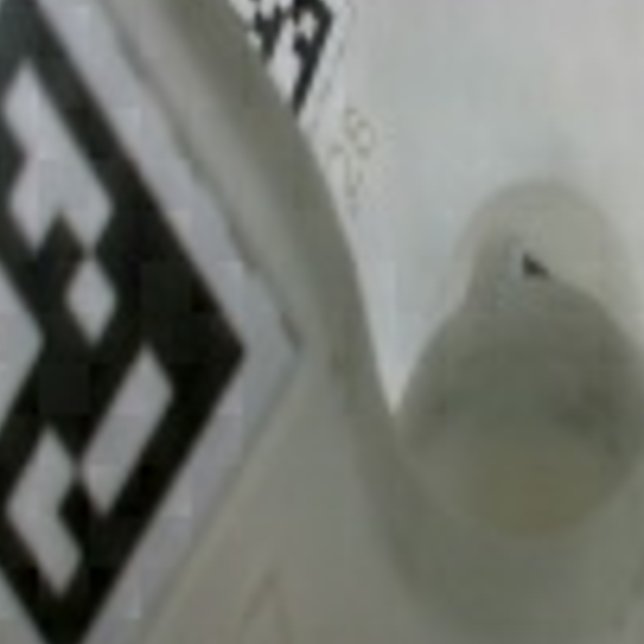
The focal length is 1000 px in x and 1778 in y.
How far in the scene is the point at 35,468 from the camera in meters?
0.068

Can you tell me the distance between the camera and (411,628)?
69mm

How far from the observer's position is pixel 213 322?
0.065 m

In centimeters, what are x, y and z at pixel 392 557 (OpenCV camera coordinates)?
(0.5, 0.9, 6.8)

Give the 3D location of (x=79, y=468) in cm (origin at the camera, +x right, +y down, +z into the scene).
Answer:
(-1.6, 0.5, 6.8)

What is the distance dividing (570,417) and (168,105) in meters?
0.052

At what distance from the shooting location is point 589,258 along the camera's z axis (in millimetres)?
172

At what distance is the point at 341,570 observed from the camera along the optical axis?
0.223ft

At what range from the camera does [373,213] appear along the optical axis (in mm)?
193

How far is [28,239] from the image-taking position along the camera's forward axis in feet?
0.214

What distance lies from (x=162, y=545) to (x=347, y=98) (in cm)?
12.8

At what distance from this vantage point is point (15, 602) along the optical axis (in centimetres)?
7.0

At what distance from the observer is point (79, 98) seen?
0.063 meters

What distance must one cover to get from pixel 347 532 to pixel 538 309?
58 millimetres

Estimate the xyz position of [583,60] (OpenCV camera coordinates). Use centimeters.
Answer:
(4.7, -2.7, 18.0)
